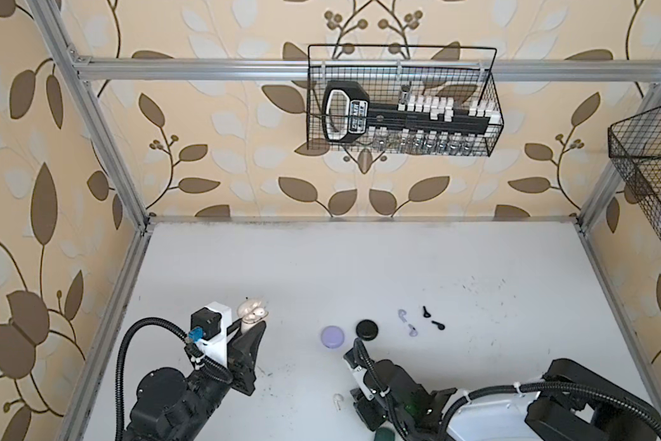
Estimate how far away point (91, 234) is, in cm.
104.7
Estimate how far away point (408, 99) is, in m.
0.820
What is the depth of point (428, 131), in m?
0.876
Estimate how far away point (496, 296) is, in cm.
107.6
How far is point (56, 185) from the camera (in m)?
0.908
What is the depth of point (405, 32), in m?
0.893
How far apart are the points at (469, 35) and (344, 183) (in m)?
0.429
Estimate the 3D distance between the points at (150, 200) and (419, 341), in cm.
78.3
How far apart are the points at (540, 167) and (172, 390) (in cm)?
98.0
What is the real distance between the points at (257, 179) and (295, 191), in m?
0.100
